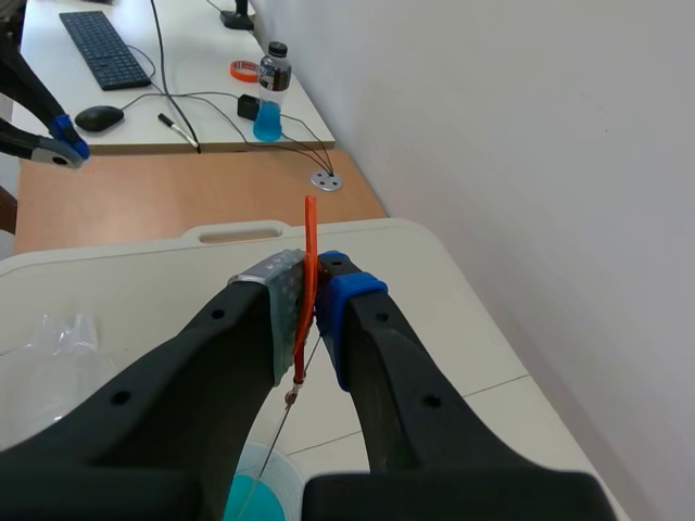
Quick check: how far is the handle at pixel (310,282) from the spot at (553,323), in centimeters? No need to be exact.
60 centimeters

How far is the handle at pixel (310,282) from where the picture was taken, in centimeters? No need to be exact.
12 centimeters

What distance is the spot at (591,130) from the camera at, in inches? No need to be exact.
21 inches

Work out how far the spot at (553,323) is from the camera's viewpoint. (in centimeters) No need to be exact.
63 centimeters

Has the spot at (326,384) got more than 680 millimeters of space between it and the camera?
no

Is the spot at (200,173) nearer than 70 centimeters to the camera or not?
no

